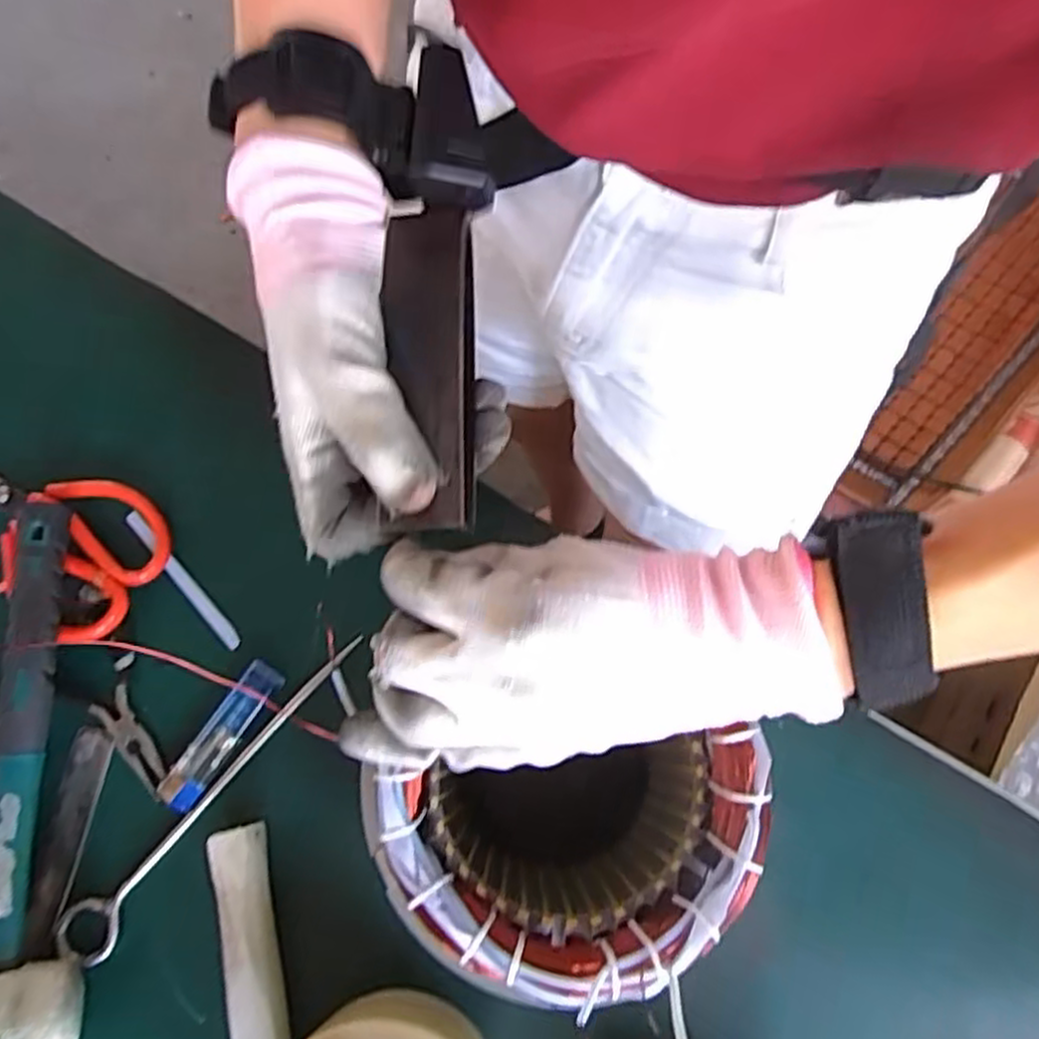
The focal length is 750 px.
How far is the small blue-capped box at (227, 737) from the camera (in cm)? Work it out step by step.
Opposite edges: (270, 666), (166, 807)
Real size ≈ 9.8 cm
Apparent size = √((270 - 166)² + (807 - 666)²) = 175 px
Depth = focal length · real size / apparent size = 750 · 9.8 / 175 = 42.0 cm
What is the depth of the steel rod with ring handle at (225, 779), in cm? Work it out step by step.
Opposite edges: (359, 635), (91, 969)
Real size ≈ 23.7 cm
Apparent size = √((359 - 91)² + (969 - 635)²) = 428 px
Depth = focal length · real size / apparent size = 750 · 23.7 / 428 = 41.5 cm
